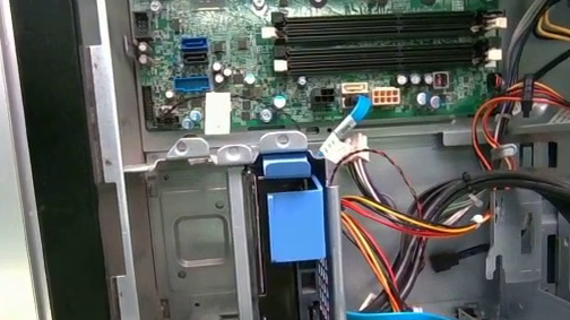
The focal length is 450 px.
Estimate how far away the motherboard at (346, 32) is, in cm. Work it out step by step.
True size ≈ 23.8 cm
Edge pixels: (134, 32), (497, 32)
Apparent size = 497 - 134 = 363 px
Distance = focal length × true size / apparent size = 450 × 23.8 / 363 = 29.5 cm
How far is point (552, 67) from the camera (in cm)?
31.8
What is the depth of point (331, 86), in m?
0.298
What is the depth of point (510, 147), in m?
0.283
